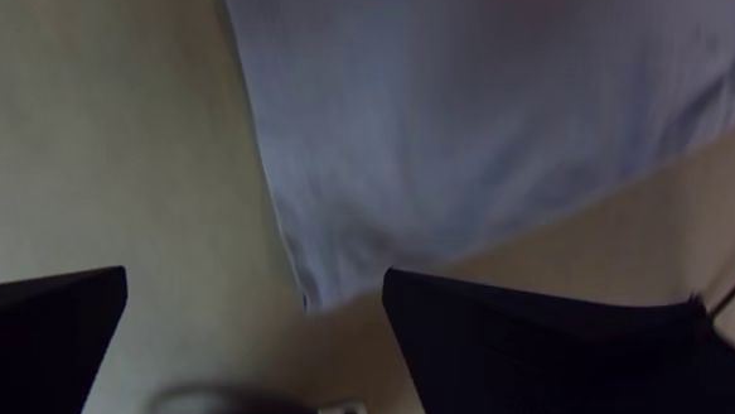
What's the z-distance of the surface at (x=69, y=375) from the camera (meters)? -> 0.067 meters.
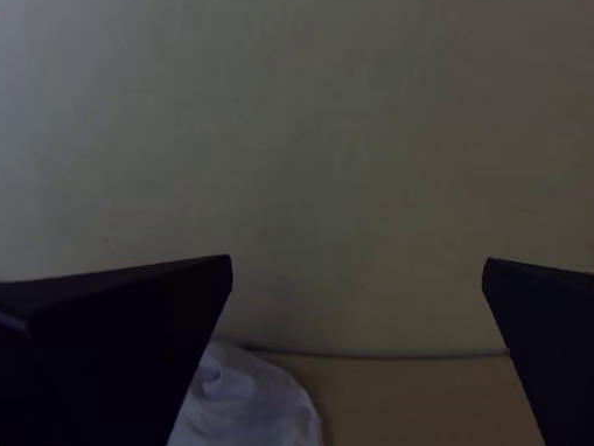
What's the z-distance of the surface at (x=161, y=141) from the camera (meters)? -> 0.467 meters.
